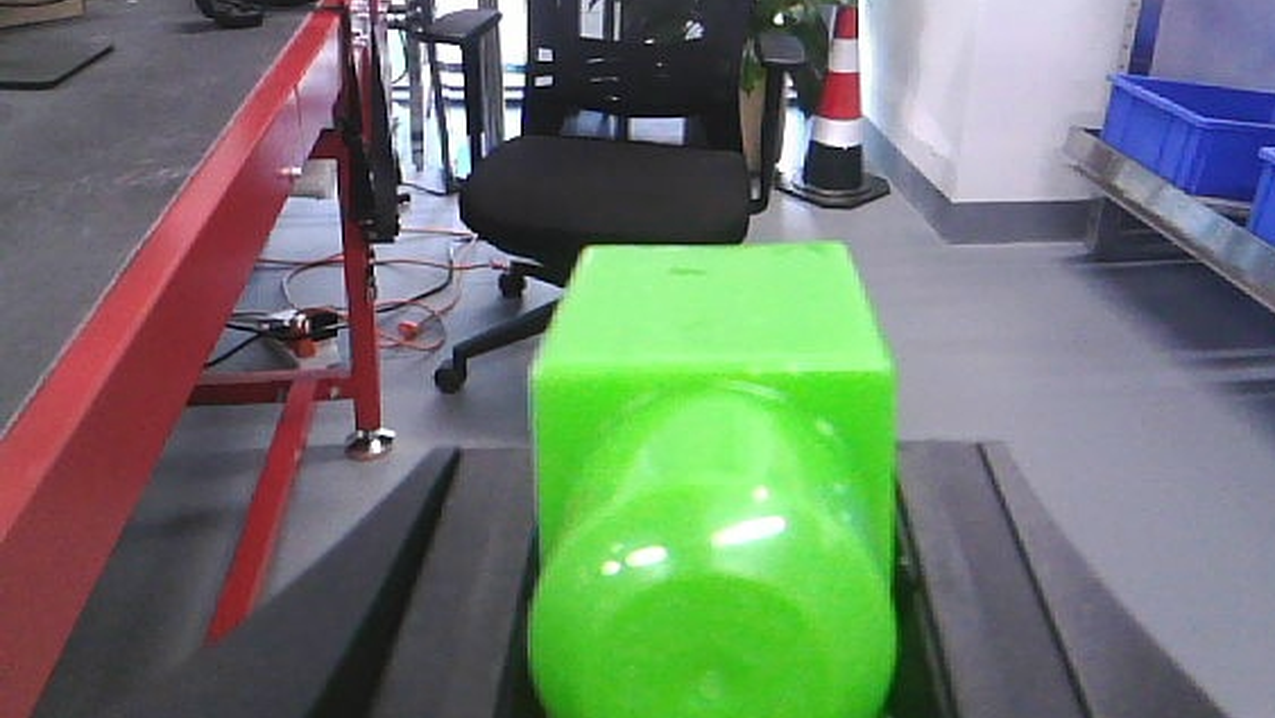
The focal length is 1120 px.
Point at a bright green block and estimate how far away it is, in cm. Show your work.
Position in the image: (705, 361)
Edge pixels: (537, 517), (897, 517)
Apparent span = 897 − 537 = 360 px
Real span ≈ 3.0 cm
Distance = focal length × real span ÷ apparent span = 1120 × 3.0 ÷ 360 = 9.3 cm
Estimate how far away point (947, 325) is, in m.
2.655
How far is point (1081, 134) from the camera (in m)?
2.881
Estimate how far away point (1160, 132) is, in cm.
259.8
